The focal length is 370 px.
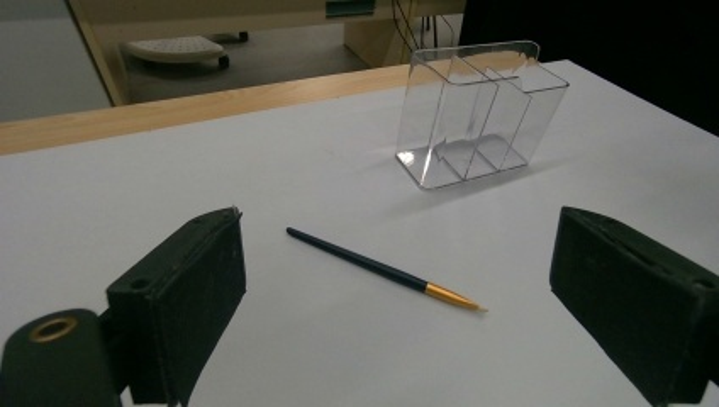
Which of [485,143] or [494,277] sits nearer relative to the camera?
[494,277]

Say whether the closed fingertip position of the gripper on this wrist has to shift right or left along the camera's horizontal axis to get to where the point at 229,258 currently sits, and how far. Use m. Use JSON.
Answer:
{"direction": "left", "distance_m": 0.040}

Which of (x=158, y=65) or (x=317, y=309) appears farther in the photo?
(x=158, y=65)

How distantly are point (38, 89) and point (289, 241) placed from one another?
51.45 inches

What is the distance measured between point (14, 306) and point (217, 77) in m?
1.672

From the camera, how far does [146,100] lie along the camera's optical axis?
150.7 cm

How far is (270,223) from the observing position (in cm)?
28.4

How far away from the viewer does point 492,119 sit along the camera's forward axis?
29.5cm

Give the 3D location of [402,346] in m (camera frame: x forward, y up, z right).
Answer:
(0.220, -0.086, 0.026)

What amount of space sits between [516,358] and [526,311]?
37mm

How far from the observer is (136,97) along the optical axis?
4.999 feet

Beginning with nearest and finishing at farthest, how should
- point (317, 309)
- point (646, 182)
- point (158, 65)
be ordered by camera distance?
point (317, 309) → point (646, 182) → point (158, 65)

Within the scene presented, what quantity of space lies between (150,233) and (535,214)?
0.306m

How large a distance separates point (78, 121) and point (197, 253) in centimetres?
42.8

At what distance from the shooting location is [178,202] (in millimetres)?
291

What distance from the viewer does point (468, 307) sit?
241mm

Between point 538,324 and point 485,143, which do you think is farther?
point 485,143

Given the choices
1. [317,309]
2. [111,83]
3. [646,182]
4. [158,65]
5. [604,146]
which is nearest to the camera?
[317,309]

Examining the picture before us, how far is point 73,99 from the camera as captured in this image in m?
1.180

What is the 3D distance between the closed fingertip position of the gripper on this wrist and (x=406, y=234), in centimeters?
17.4

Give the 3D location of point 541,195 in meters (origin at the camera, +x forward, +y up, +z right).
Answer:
(0.332, 0.007, 0.165)

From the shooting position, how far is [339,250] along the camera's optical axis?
0.265 m

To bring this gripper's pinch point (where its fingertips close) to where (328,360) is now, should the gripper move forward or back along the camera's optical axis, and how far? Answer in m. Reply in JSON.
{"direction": "forward", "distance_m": 0.098}

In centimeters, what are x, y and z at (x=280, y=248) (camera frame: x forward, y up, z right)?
(26.7, -3.2, -5.7)

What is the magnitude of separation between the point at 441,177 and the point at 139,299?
285mm

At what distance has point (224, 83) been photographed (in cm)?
165.7

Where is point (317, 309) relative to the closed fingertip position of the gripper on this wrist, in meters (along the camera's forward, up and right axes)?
(0.121, -0.060, -0.036)
